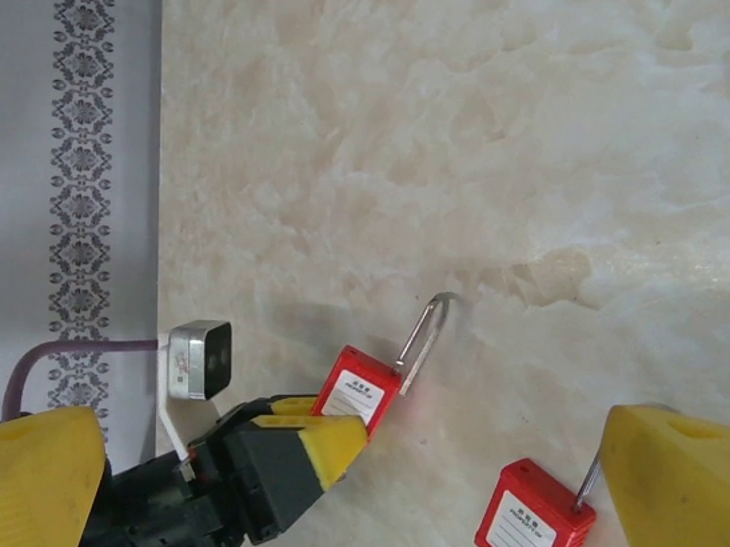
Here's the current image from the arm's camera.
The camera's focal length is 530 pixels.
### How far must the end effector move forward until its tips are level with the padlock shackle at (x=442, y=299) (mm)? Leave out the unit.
182

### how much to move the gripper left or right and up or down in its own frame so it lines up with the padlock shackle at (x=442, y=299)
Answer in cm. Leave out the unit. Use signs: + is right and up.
(5.3, -8.9)

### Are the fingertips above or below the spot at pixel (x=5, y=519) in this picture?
above

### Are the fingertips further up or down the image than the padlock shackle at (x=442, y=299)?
down

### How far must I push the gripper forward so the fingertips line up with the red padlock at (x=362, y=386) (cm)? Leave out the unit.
16.3

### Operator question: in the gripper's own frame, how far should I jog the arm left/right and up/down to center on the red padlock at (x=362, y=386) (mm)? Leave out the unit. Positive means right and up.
(8, -135)

